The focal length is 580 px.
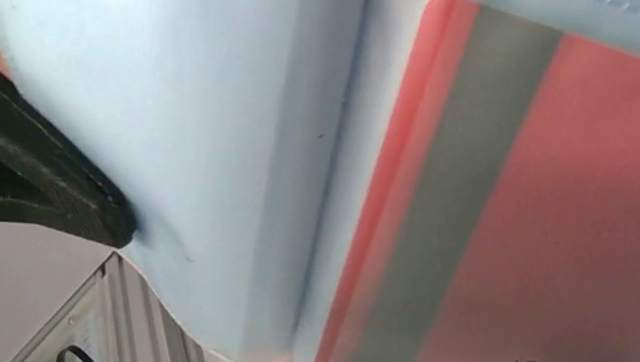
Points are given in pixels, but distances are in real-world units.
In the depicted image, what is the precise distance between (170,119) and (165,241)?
0.029 meters

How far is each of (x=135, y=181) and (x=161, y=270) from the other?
23 mm

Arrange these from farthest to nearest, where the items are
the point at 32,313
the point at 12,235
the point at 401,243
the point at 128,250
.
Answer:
the point at 32,313, the point at 12,235, the point at 128,250, the point at 401,243

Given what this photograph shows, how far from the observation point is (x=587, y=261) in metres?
0.087

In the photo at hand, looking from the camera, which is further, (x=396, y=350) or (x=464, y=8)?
(x=396, y=350)

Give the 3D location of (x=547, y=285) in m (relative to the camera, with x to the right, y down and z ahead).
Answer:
(0.037, 0.017, 0.092)

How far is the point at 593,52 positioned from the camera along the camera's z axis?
73 millimetres

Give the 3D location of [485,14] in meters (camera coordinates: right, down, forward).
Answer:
(0.022, -0.022, 0.074)

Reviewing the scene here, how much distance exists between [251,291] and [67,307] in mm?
656

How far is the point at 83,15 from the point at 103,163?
0.031m

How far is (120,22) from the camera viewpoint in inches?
3.41

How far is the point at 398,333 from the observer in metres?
0.107

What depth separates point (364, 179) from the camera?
92 millimetres

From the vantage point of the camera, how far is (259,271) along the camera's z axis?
0.106 m

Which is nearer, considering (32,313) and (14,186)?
(14,186)

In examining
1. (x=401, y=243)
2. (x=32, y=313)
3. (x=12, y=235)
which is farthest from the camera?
(x=32, y=313)

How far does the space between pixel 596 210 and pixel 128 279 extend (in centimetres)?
60.9

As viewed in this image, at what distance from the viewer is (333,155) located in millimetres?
93

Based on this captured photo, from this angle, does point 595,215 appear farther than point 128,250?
No

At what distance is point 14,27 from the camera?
3.81 inches

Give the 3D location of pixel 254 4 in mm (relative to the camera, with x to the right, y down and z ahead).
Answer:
(-9, -24, 78)

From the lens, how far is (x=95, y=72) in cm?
9.5

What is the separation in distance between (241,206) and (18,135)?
48 mm
